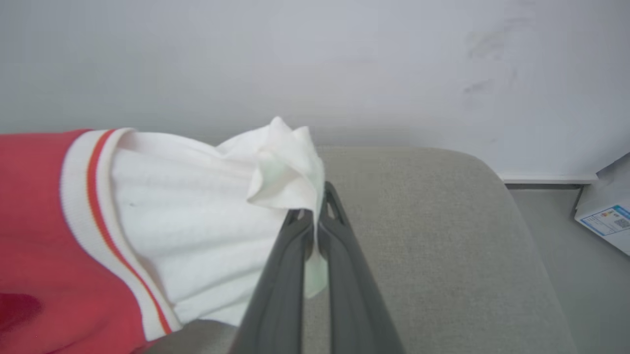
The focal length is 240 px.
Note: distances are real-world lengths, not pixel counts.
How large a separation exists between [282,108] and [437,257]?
0.364m

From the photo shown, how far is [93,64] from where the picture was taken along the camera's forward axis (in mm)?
386

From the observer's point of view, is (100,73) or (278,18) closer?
(278,18)

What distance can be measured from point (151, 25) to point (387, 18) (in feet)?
1.131

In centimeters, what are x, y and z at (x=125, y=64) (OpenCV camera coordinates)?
(-31.5, -18.4, 39.0)

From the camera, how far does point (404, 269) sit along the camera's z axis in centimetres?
27.0

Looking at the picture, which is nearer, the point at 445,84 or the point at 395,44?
the point at 395,44

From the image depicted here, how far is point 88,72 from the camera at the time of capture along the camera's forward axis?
0.397m

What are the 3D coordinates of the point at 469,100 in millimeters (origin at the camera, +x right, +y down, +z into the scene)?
(302, -144, 457)

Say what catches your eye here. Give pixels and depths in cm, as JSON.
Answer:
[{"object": "wall", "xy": [295, 59], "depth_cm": 39.0}]

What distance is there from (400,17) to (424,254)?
1.070ft

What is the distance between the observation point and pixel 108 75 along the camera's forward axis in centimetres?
40.5

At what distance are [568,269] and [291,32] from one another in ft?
2.479

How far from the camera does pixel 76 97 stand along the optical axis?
438 mm

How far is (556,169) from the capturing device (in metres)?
0.637

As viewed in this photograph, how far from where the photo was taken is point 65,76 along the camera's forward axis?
1.322 feet

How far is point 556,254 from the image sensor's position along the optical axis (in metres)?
0.527

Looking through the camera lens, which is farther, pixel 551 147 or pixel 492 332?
pixel 551 147
